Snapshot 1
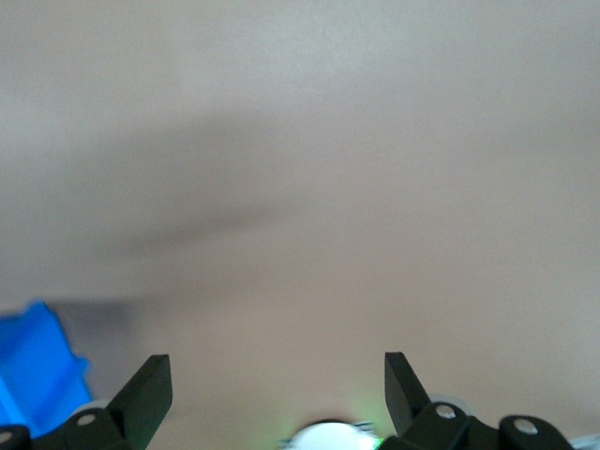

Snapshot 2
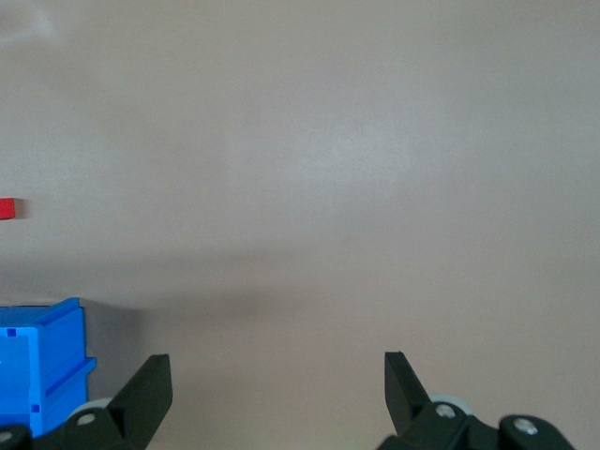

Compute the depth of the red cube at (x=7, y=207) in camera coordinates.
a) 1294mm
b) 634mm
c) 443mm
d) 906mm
b)
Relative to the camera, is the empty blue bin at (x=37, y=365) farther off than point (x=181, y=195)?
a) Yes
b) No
b)
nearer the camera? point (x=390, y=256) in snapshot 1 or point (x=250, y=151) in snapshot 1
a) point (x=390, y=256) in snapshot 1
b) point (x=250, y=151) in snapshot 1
b)
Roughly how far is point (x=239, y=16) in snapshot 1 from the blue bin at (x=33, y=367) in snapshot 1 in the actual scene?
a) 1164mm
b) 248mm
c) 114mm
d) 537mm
d)
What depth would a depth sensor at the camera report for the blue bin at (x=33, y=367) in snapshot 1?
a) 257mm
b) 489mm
b)
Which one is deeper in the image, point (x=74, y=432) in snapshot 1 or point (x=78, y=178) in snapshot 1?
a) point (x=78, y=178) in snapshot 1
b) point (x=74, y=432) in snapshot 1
a)
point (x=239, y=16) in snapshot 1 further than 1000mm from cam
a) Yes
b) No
b)
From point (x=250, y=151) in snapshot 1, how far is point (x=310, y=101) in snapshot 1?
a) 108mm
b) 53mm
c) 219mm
a)
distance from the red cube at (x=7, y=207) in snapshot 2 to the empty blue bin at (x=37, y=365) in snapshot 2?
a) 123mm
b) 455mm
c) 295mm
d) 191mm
c)
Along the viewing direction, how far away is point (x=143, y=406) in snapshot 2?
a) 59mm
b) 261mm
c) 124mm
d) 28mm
c)
